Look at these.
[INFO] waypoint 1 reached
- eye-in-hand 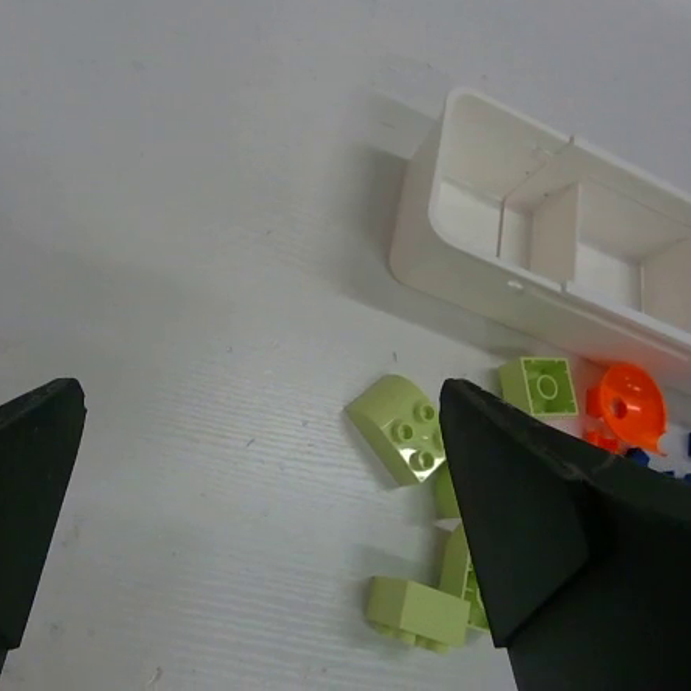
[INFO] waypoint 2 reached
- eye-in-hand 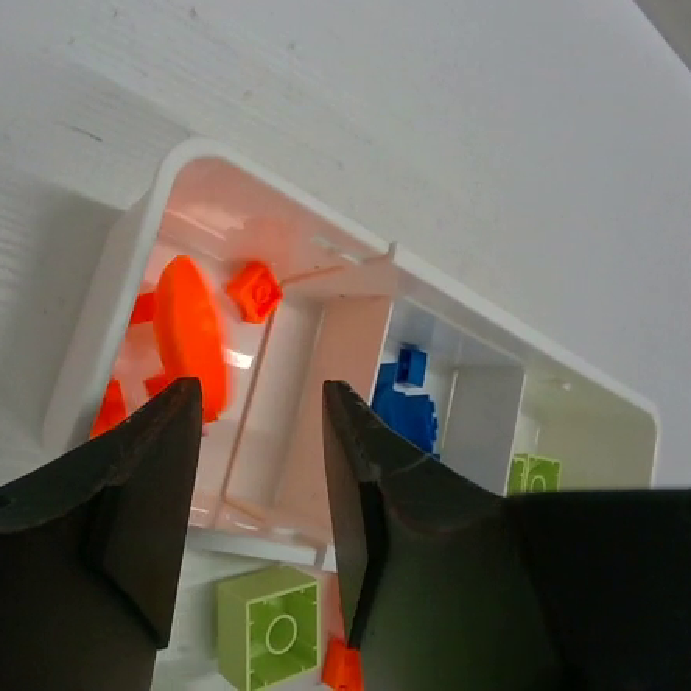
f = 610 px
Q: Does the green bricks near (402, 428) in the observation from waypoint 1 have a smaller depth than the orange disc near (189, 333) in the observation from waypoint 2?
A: no
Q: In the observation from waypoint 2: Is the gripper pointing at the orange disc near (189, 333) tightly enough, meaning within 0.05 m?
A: yes
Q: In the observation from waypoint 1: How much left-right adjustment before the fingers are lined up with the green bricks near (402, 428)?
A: 0.058 m to the right
